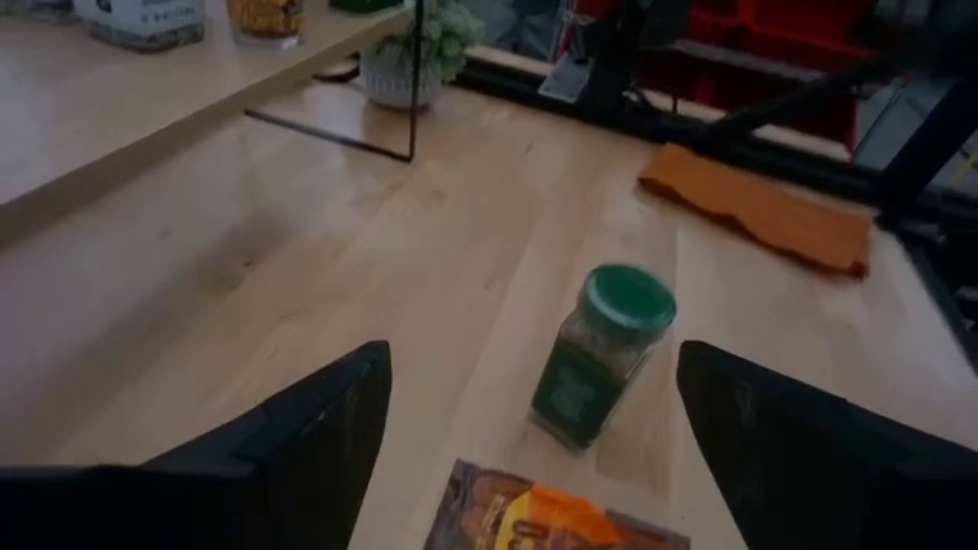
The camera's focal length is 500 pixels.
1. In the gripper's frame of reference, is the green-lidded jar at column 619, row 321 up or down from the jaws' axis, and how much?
Down by 1.5 inches.
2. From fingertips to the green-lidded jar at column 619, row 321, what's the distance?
4.7 inches.
